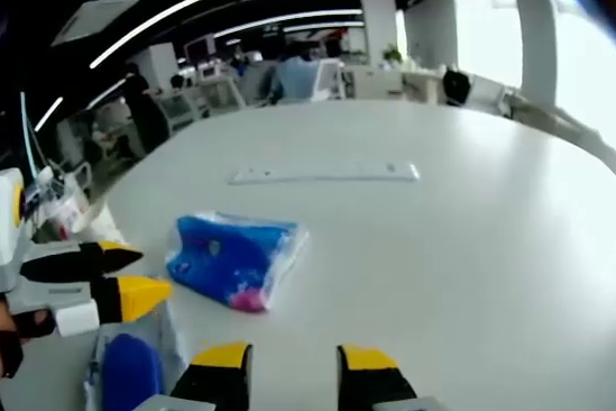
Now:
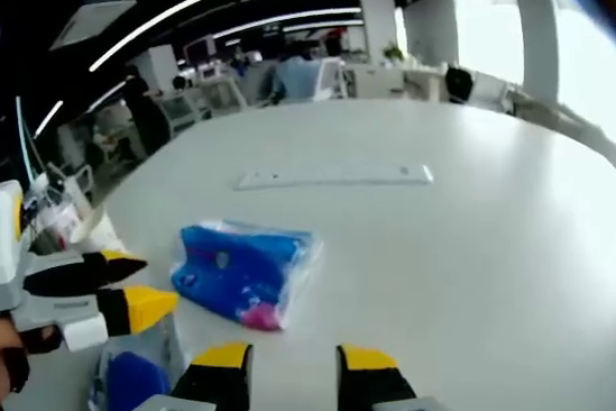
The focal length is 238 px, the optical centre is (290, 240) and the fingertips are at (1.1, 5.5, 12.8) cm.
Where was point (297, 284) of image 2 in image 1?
[282, 269]
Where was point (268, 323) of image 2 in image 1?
[254, 305]
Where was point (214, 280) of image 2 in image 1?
[207, 266]
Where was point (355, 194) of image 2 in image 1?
[343, 190]
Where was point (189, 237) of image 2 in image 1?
[184, 226]
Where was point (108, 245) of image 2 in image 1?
[107, 235]
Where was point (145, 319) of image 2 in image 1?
[137, 307]
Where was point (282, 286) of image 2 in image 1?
[267, 270]
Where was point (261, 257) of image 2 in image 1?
[250, 245]
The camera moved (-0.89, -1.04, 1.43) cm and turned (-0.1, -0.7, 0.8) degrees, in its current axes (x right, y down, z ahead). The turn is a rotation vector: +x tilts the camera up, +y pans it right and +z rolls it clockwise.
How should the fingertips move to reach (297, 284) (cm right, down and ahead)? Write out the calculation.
In image 1: (282, 269)
Lens distortion: small
With the camera's turn undone = (282, 269) rotated by (0.1, 0.7, -0.8) degrees = (285, 269)
Parallax in y = 269 - 284 = -15 px
Pixels from centre = 269 - 240 = 29 px
Depth = (focal length * move down - pixels from centre * move ahead) / parallax = (238 * (-1.04) - 29 * 1.43) / (-15) = (-247.52 - 41.47) / (-15) = -288.99 / (-15) = 19.3 cm
Right of the camera = (x - centre x) * depth / focal length = (297 - 290) * 19.3 / 238 = 0.6 cm
Down from the camera = (y - centre y) * depth / focal length = (284 - 240) * 19.3 / 238 = 3.6 cm
From the fingertips = (right, down, depth) - fingertips = (0.6, 3.6, 19.3) - (1.1, 5.5, 12.8) = (-0.5, -1.9, 6.5) cm
Is that point where the fingertips would close? no
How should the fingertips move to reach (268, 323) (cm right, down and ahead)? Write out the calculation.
In image 1: (254, 305)
Lens distortion: too large to triangulate
Estimated depth ≈ 17.6 cm
Right of the camera ≈ -1.7 cm
Down from the camera ≈ 6.4 cm
From the fingertips = (right, down, depth) - fingertips = (-1.7, 6.4, 17.6) - (1.1, 5.5, 12.8) = (-2.8, 0.9, 4.8) cm
Is that point where the fingertips would close? no
